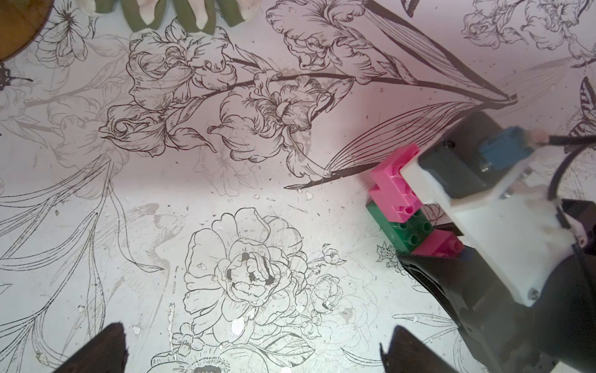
viewer distance to the green brick located at <403, 232>: 9.4 inches
farther item, pixel <358, 144> vs pixel <145, 142>: pixel <358, 144>
range to pixel <151, 261>: 7.7 inches
depth at the pink brick located at <393, 187>: 8.2 inches
pixel <38, 225> distance from lens: 6.8 inches
depth to pixel <267, 101>: 9.3 inches
depth reading for pixel <132, 78>: 7.9 inches
